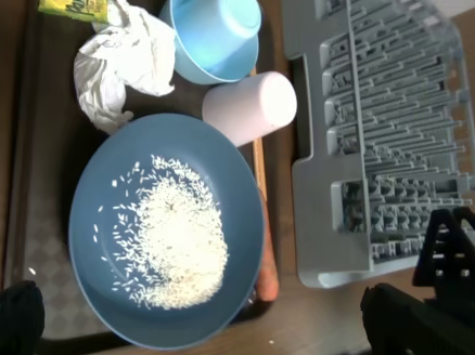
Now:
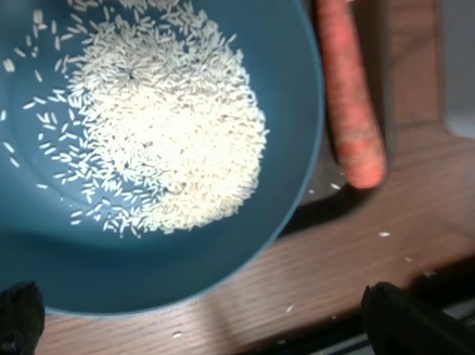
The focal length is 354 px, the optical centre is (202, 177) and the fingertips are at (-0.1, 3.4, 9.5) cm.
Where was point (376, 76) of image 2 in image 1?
[275, 240]
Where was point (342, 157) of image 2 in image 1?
[259, 280]
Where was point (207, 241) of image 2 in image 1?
[190, 318]
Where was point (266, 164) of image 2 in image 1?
[227, 273]
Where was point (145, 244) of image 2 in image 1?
[153, 313]
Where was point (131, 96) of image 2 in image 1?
[169, 218]
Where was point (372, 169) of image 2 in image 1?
[273, 288]
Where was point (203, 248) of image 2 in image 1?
[187, 321]
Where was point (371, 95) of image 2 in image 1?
[273, 248]
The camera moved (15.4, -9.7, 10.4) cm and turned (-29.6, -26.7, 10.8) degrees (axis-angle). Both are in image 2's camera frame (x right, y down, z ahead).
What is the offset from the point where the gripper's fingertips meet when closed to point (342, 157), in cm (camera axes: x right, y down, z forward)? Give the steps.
Match in image 1: (259, 280)
Lens distortion: small
Corrected for the turn = (259, 280) rotated by (29.6, 26.7, -10.8) degrees = (464, 58)
Parallax in x = 464 - 342 = 122 px
Pixels from centre = 464 - 202 = 262 px
Depth = (focal length · move right - pixels from centre · move ahead) / parallax = (354 · 15.4 - 262 · 10.4) / 122 = (5451.6 - 2724.8) / 122 = 2726.8 / 122 = 22.4 cm
Right of the camera = (x - centre x) · depth / focal length = (342 - 202) · 22.4 / 354 = 8.9 cm
Down from the camera = (y - centre y) · depth / focal length = (157 - 177) · 22.4 / 354 = -1.3 cm
From the fingertips = (right, down, depth) - fingertips = (8.9, -1.3, 22.4) - (-0.1, 3.4, 9.5) = (9.0, -4.7, 12.9) cm
Between the fingers? no
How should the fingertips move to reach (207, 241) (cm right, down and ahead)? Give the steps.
Match in image 1: (190, 318)
Lens distortion: small
Corrected for the turn = (190, 318) rotated by (29.6, 26.7, -10.8) degrees = (374, 113)
Parallax in x = 374 - 207 = 167 px
Pixels from centre = 374 - 202 = 172 px
Depth = (focal length · move right - pixels from centre · move ahead) / parallax = (354 · 15.4 - 172 · 10.4) / 167 = (5451.6 - 1788.8) / 167 = 3662.8 / 167 = 21.9 cm
Right of the camera = (x - centre x) · depth / focal length = (207 - 202) · 21.9 / 354 = 0.3 cm
Down from the camera = (y - centre y) · depth / focal length = (241 - 177) · 21.9 / 354 = 4.0 cm
From the fingertips = (right, down, depth) - fingertips = (0.3, 4.0, 21.9) - (-0.1, 3.4, 9.5) = (0.4, 0.6, 12.4) cm
Between the fingers? no
